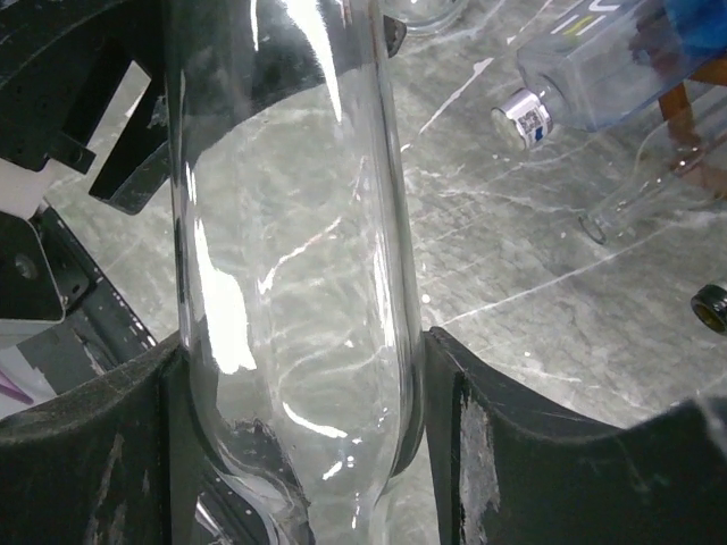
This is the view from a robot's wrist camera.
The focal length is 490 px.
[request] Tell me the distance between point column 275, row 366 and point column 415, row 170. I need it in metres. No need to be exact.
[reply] 0.38 m
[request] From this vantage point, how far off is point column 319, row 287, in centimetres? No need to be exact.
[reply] 12 cm
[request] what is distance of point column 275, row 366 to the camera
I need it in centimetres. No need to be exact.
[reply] 12 cm
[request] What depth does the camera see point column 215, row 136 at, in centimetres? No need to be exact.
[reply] 12 cm
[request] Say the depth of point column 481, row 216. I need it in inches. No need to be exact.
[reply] 18 in
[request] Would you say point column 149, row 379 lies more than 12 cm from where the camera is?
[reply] no
